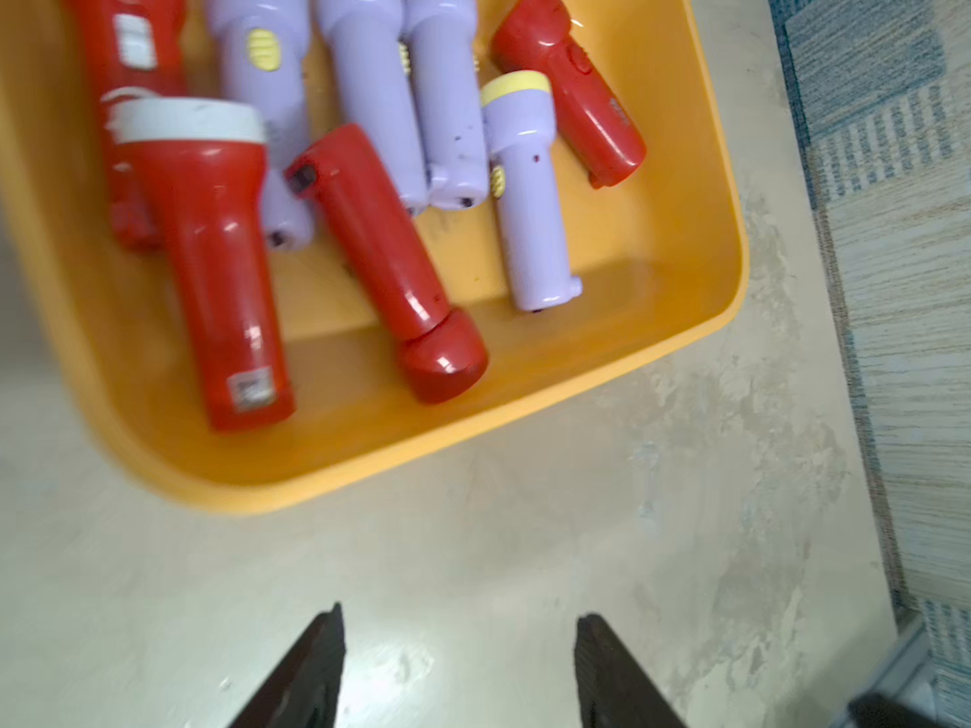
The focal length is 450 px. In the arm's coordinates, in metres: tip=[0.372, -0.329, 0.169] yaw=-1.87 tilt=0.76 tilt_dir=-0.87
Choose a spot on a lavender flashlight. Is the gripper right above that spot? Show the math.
Lavender flashlight: at (517, 101)
Going straight down, the gripper lands at: (332, 536)
Offset right in the picture: about 0.077 m
Offset up in the picture: about 0.211 m
Picture right, in the arm's axes = (cos(yaw), sin(yaw)) = (cos(-1.87), sin(-1.87)) = (-0.295, -0.956)
Picture up, in the arm's axes = (-sin(yaw), cos(yaw)) = (0.956, -0.295)
Move = offset right * picture right + offset up * picture up = 0.077 * (-0.295, -0.956) + 0.211 * (0.956, -0.295) = (0.179, -0.136) m
New position = tip + move = (0.372, -0.329) + (0.179, -0.136) = (0.551, -0.465) m
Distance to move = sqrt(0.179^2 + (-0.136)^2) = 0.225 m
Lined up (within 0.02 m)? 0.225 >= 0.02, so no
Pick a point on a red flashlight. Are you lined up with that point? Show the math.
Red flashlight: at (335, 173)
Going straight down, the gripper lands at: (332, 536)
Offset right in the picture: about -0.016 m
Offset up in the picture: about 0.144 m
Picture right, in the arm's axes = (cos(yaw), sin(yaw)) = (cos(-1.87), sin(-1.87)) = (-0.295, -0.956)
Picture up, in the arm's axes = (-sin(yaw), cos(yaw)) = (0.956, -0.295)
Move = offset right * picture right + offset up * picture up = -0.016 * (-0.295, -0.956) + 0.144 * (0.956, -0.295) = (0.142, -0.027) m
New position = tip + move = (0.372, -0.329) + (0.142, -0.027) = (0.514, -0.356) m
Distance to move = sqrt(0.142^2 + (-0.027)^2) = 0.145 m
Lined up (within 0.02 m)? 0.145 >= 0.02, so no
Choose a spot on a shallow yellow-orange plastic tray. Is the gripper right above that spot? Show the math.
Shallow yellow-orange plastic tray: at (655, 234)
Going straight down, the gripper lands at: (332, 536)
Offset right in the picture: about 0.220 m
Offset up in the picture: about 0.187 m
Picture right, in the arm's axes = (cos(yaw), sin(yaw)) = (cos(-1.87), sin(-1.87)) = (-0.295, -0.956)
Picture up, in the arm's axes = (-sin(yaw), cos(yaw)) = (0.956, -0.295)
Move = offset right * picture right + offset up * picture up = 0.220 * (-0.295, -0.956) + 0.187 * (0.956, -0.295) = (0.114, -0.265) m
New position = tip + move = (0.372, -0.329) + (0.114, -0.265) = (0.486, -0.594) m
Distance to move = sqrt(0.114^2 + (-0.265)^2) = 0.288 m
Lined up (within 0.02 m)? 0.288 >= 0.02, so no
